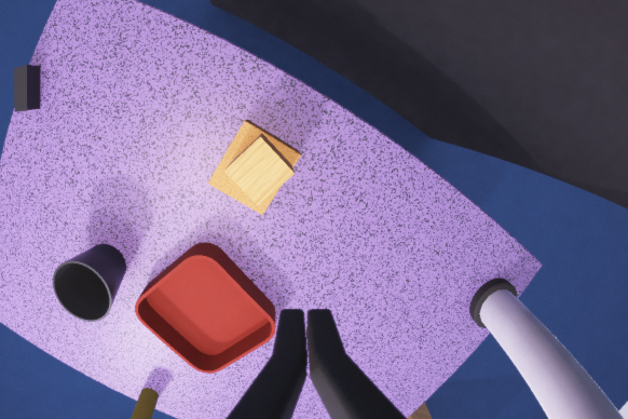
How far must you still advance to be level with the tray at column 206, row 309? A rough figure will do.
around 321 mm
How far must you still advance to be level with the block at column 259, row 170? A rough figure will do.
around 239 mm
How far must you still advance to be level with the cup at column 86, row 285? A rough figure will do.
around 287 mm
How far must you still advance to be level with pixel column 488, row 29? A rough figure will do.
around 252 mm
